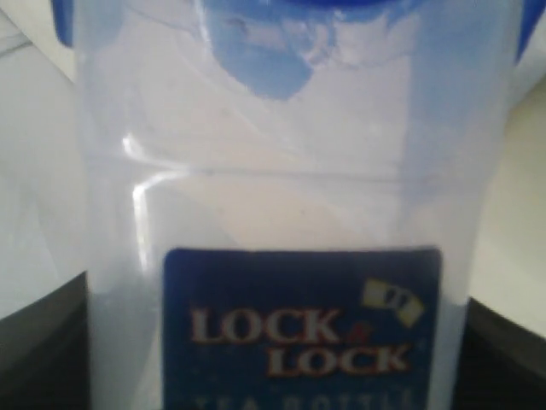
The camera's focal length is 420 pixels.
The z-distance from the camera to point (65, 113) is 20.1 in.
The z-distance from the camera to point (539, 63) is 5.5 in.
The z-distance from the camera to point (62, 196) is 18.2 in.
